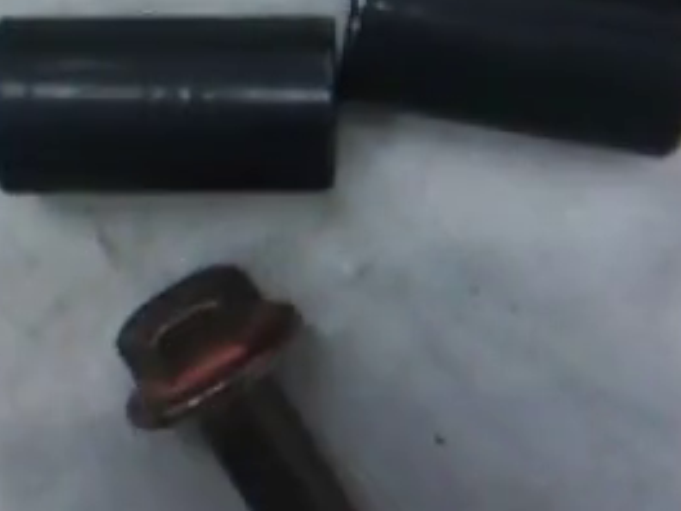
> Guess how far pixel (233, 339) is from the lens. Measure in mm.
About 117 millimeters.
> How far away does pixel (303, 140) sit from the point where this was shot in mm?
About 112 millimeters.
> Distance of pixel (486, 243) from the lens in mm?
About 129 millimeters.
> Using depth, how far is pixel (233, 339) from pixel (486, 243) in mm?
About 29 millimeters.
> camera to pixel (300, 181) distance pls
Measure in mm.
About 115 millimeters.
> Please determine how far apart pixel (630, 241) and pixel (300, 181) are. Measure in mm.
About 36 millimeters.
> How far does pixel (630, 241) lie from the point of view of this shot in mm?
About 129 millimeters.
